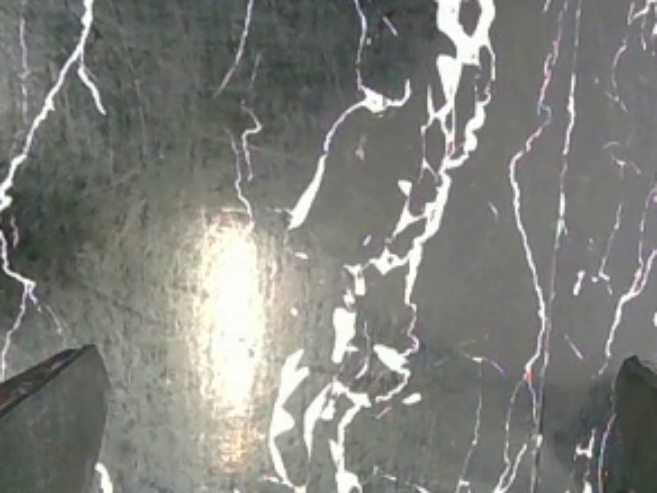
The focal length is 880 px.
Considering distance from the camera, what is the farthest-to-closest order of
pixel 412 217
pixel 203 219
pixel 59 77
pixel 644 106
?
pixel 644 106
pixel 412 217
pixel 203 219
pixel 59 77

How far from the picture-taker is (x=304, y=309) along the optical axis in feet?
0.73

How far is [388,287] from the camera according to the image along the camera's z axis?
0.24m

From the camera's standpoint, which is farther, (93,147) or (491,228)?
(491,228)

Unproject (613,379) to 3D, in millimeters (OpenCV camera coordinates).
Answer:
(103, 48, 312)

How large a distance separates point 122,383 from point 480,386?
0.12 m

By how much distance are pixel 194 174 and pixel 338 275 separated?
0.05 m

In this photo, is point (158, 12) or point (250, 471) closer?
point (158, 12)

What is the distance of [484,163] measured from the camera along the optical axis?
253 mm

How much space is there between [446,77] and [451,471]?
119 mm

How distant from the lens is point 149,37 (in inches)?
7.32

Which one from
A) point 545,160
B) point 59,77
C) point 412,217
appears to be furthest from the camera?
point 545,160

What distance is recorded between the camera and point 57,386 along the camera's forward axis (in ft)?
0.42

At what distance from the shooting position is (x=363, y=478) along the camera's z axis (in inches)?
9.63

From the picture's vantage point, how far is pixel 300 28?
0.21m

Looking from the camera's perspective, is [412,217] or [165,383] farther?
[412,217]

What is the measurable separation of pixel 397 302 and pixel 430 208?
2.8cm

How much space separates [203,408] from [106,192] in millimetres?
57

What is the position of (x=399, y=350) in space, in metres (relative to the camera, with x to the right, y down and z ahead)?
(0.020, 0.029, 0.245)

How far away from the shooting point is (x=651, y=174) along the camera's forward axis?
0.30 metres

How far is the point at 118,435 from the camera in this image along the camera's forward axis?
7.75 inches

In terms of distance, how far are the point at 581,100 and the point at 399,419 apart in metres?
0.12

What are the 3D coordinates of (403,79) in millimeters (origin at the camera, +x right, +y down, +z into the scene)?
(20, -43, 229)
